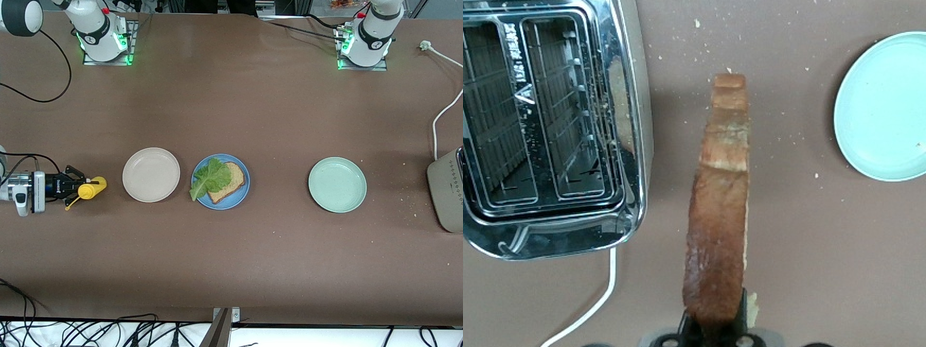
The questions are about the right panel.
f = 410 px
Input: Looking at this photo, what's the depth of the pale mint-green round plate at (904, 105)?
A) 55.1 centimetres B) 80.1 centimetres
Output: A)
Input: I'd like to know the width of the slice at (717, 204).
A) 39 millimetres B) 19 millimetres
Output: B)
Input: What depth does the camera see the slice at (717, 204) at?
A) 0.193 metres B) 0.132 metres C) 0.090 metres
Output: B)
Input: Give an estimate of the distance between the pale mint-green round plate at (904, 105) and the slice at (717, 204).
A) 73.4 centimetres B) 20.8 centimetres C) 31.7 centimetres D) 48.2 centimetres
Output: D)
